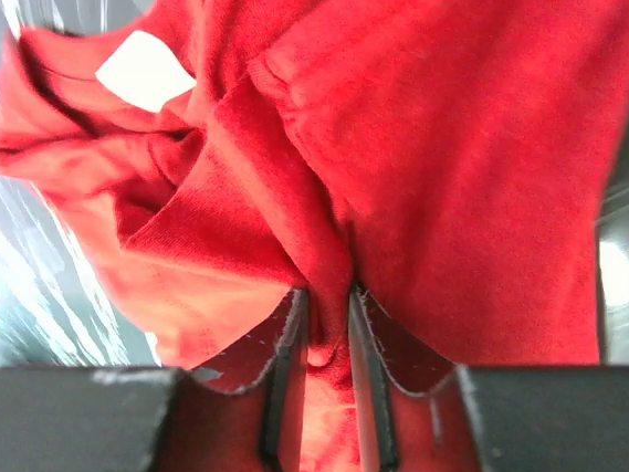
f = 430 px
[request] depth from camera for the point at (184, 190)
[reply] 147 mm
[request] Judge whether the point at (294, 266) lies more than 70 mm away from the camera. True or false?
[reply] true
[request] Find the depth of the point at (52, 276).
[reply] 311 mm
[request] Is it the case that the point at (627, 251) is closer to the camera than the point at (203, 299)? True or false?
[reply] true
[request] is the point at (316, 104) further away than 60 mm from cam
True or false?
[reply] true
[request] how far apart the point at (184, 190) and the point at (294, 266)
[reply] 45 mm
[request] The point at (37, 345): less than 200 mm from camera? True or false?
[reply] false
